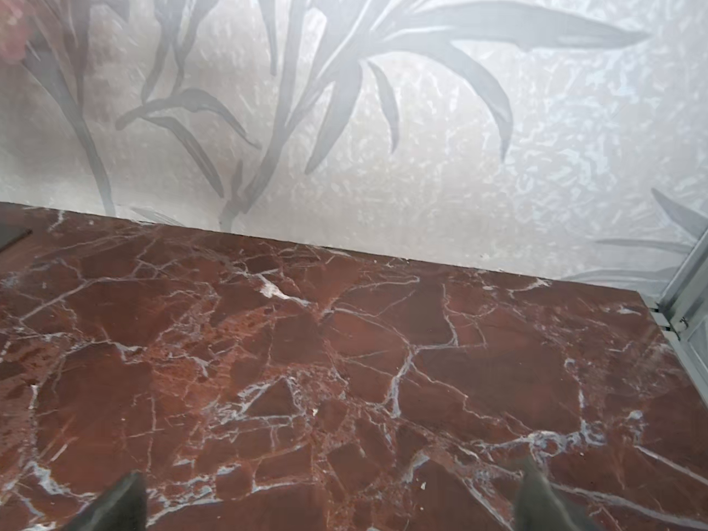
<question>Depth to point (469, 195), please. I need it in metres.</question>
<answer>0.475</answer>
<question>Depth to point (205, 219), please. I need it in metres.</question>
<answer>0.554</answer>
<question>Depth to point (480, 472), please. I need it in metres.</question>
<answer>0.292</answer>
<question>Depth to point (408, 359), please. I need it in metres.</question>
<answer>0.374</answer>
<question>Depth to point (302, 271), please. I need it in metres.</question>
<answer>0.473</answer>
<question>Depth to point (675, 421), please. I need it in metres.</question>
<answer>0.340</answer>
